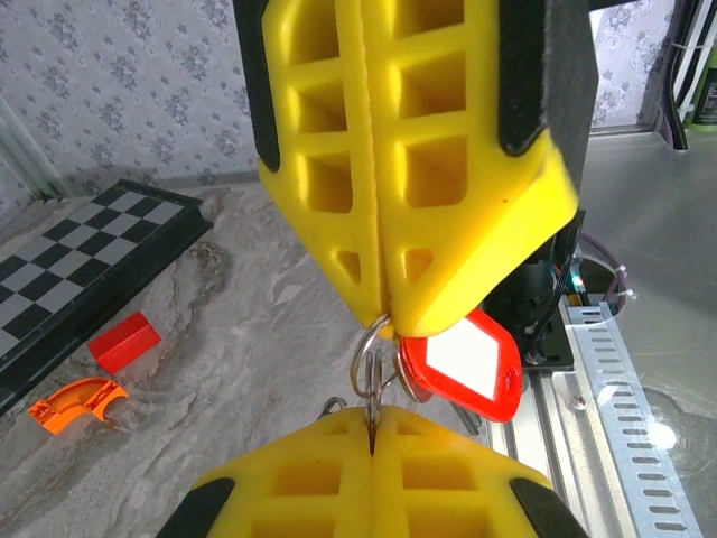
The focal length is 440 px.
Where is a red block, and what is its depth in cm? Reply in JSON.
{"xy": [130, 339], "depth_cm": 45.0}
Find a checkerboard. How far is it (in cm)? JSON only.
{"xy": [48, 277], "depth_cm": 52.0}
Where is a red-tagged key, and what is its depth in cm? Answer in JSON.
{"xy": [468, 363], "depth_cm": 9.4}
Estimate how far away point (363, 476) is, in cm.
6.4
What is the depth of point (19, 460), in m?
0.398
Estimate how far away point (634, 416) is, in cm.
34.9
